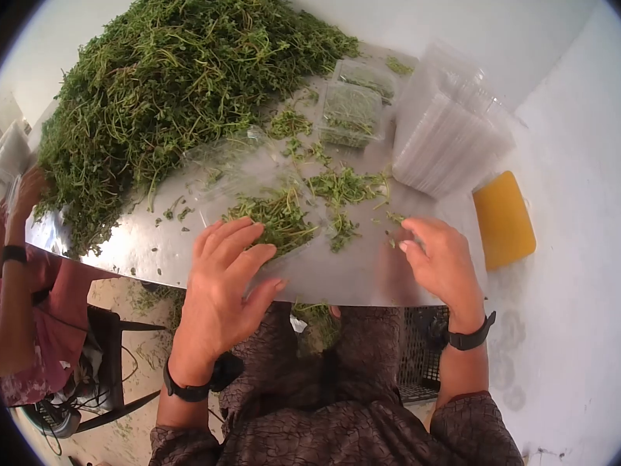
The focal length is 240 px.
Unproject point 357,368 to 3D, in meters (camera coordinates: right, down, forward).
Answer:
(0.089, 0.267, 0.411)

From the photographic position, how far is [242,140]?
0.347 m

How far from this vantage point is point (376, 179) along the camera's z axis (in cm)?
35.7

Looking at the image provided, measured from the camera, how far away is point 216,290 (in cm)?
17.9

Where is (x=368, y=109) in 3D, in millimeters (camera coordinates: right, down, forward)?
(93, -204, 350)

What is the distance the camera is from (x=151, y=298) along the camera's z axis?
34.37 inches

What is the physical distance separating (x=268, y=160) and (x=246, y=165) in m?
0.035

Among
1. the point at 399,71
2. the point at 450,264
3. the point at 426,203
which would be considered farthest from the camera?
the point at 399,71

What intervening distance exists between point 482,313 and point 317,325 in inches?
31.99

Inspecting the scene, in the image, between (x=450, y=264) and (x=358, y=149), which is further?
(x=358, y=149)

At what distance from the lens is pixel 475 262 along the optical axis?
0.325 meters

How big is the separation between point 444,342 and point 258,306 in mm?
235

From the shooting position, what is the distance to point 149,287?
0.749 m

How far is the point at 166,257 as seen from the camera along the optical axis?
0.273 metres

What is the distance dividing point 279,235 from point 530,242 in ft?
2.907

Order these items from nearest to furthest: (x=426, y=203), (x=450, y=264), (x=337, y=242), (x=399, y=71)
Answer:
(x=450, y=264) → (x=337, y=242) → (x=426, y=203) → (x=399, y=71)

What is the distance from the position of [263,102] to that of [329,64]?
20.8 cm

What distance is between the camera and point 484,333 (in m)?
0.212

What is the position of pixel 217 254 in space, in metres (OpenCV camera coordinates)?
(-0.084, 0.020, 0.203)

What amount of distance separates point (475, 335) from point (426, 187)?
0.760 feet

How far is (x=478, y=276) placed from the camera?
31.8 cm

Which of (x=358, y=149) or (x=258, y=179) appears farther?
(x=358, y=149)
